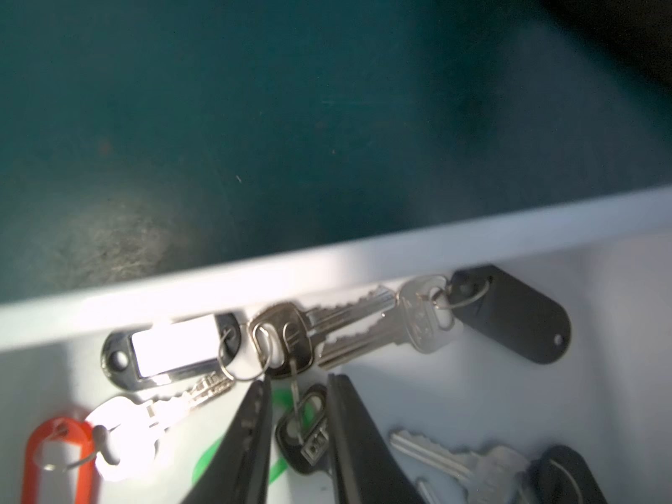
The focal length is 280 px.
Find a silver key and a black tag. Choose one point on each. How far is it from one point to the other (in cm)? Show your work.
Silver key: pixel (486, 475), depth ≈ 10.4 cm
Black tag: pixel (515, 313), depth ≈ 10.6 cm
Offset across the image ≈ 5.7 cm
Depth offset = 10.6 − 10.4 = 0.2 cm
Straight-line distance = √(offset across the image² + depth offset²) = √(5.7² + 0.2²) = 5.7 cm
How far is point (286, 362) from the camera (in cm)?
10.3
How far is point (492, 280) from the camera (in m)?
0.107
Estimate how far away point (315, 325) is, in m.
0.105
